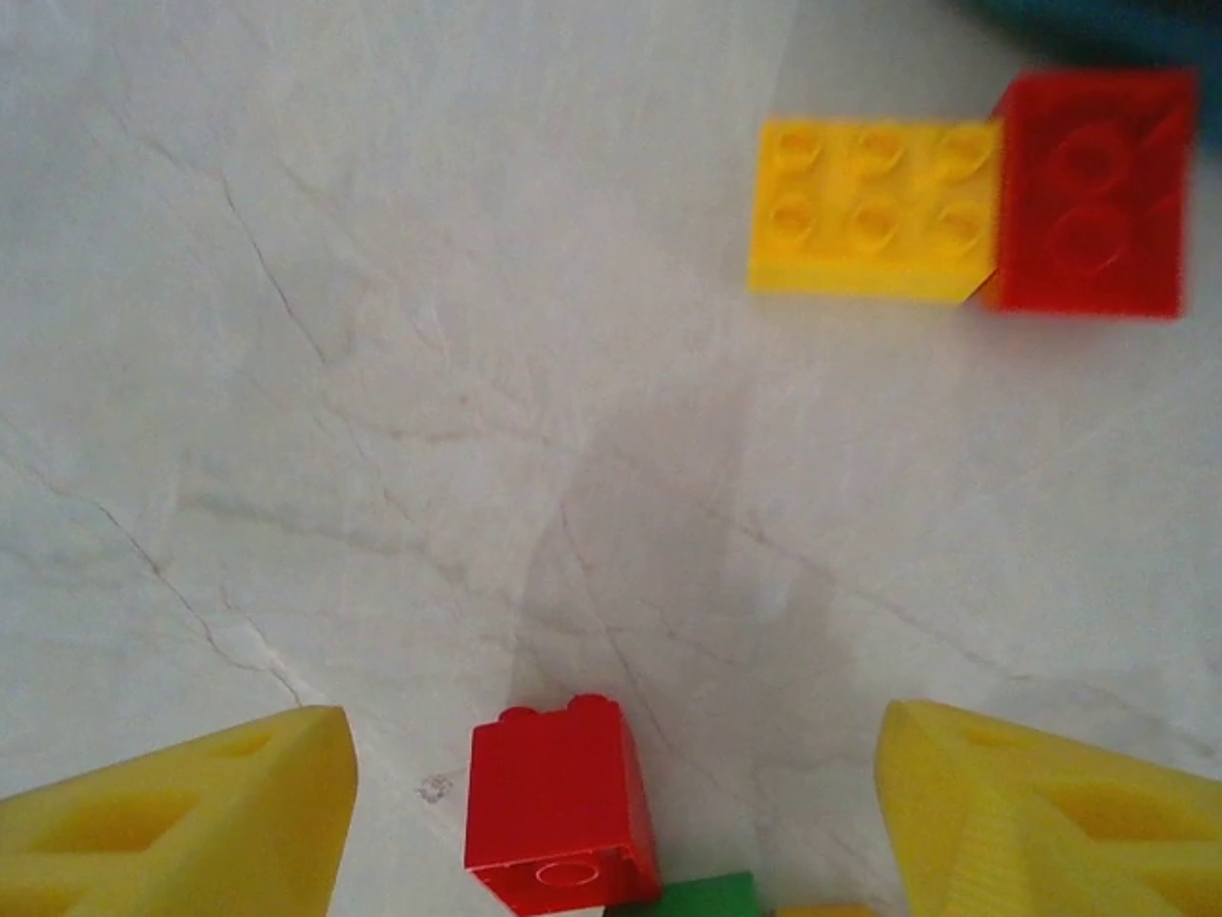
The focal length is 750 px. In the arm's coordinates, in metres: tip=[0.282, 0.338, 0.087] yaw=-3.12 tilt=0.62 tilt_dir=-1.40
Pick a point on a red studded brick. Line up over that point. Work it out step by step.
Red studded brick: at (550, 793)
Where the gripper would land: (650, 671)
Offset right in the picture: about -0.017 m
Offset up in the picture: about -0.021 m
Picture right, in the arm's axes = (cos(yaw), sin(yaw)) = (cos(-3.12), sin(-3.12)) = (-1.000, -0.022)
Picture up, in the arm's axes = (-sin(yaw), cos(yaw)) = (0.022, -1.000)
Move = offset right * picture right + offset up * picture up = -0.017 * (-1.000, -0.022) + (-0.021) * (0.022, -1.000) = (0.017, 0.021) m
Goal = tip + move = (0.282, 0.338) + (0.017, 0.021) = (0.299, 0.359) m
Length of the move = sqrt(0.017^2 + 0.021^2) = 0.027 m
Lined up already (within 0.02 m)? 0.027 >= 0.02, so no
